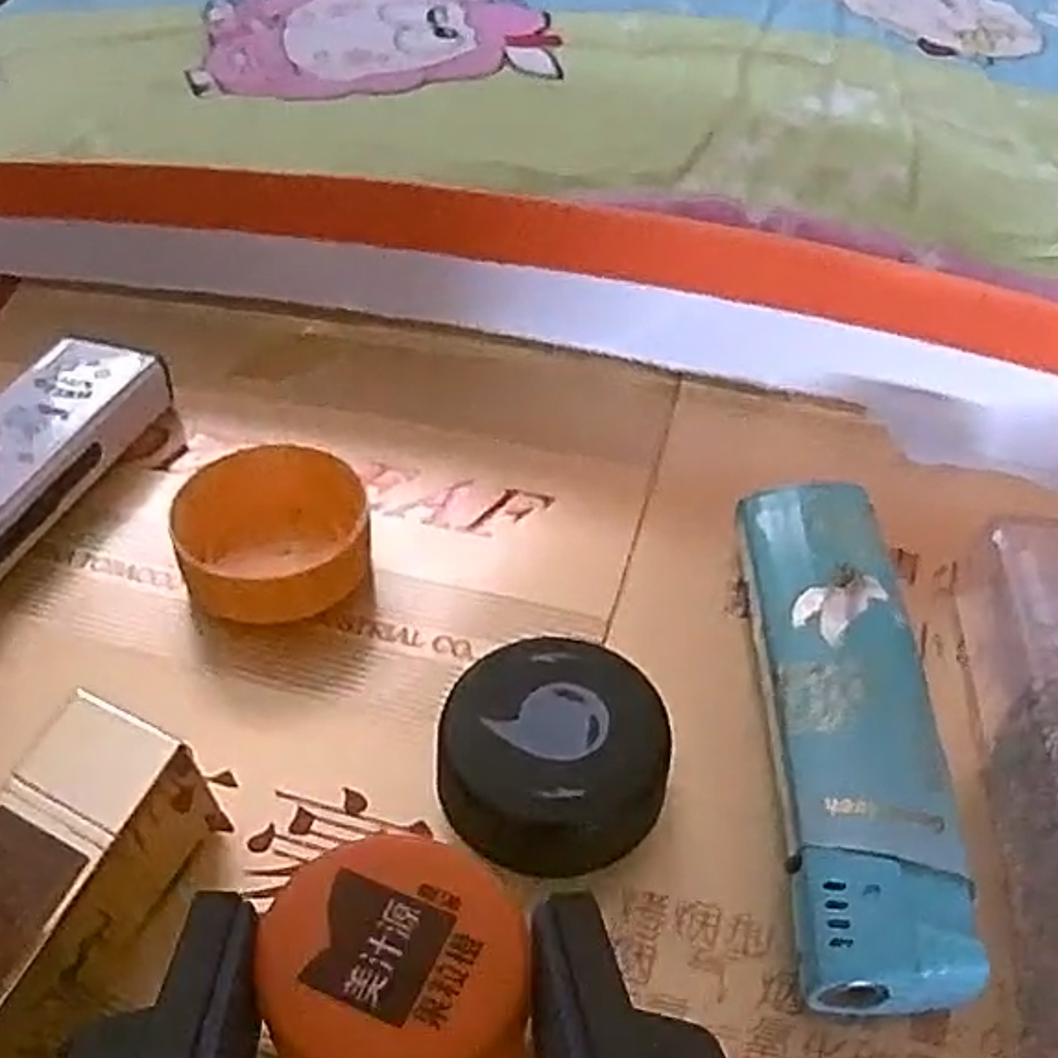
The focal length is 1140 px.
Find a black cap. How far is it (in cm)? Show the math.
Position in the image: (554, 754)
Endpoints: (436, 758), (673, 758)
Apparent span = 673 − 436 = 237 px
True span ≈ 2.9 cm
Depth = focal length × true span / apparent span = 1140 × 2.9 / 237 = 13.9 cm
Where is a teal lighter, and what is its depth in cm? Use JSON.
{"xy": [850, 745], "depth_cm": 13.5}
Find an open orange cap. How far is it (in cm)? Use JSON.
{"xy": [270, 534], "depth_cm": 17.3}
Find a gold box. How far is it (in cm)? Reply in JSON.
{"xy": [19, 889], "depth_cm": 12.4}
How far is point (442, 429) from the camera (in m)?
0.20
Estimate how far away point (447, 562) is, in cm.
17.5
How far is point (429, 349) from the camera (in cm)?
20.9
